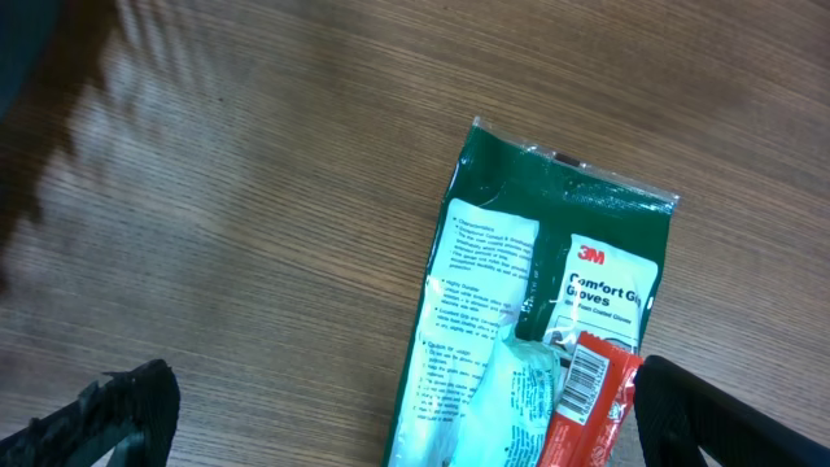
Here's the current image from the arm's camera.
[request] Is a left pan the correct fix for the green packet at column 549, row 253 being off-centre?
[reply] no
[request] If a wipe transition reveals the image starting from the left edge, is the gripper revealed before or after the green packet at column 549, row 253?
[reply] before
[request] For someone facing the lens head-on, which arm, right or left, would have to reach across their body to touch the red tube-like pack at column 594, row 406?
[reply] right
